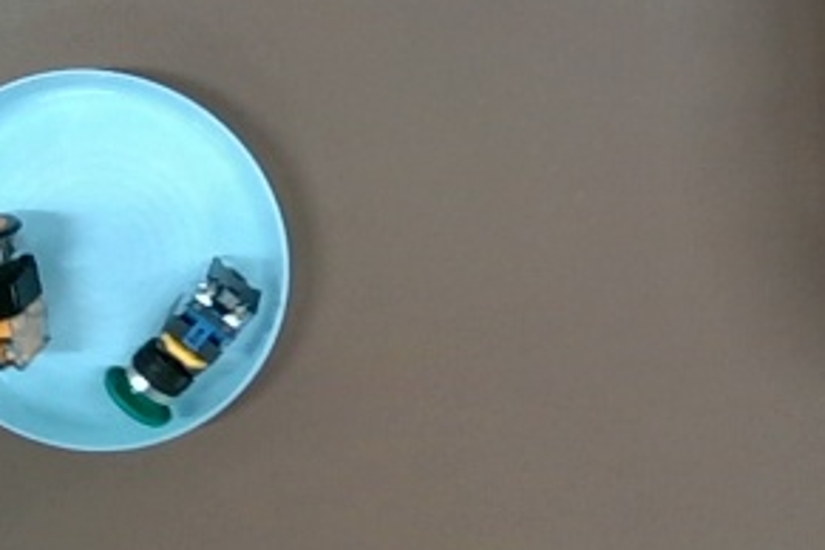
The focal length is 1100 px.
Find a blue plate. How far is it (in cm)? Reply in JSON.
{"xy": [126, 182], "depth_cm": 52.2}
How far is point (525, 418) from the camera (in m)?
0.550
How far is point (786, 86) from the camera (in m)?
0.521
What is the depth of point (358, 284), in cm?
53.6
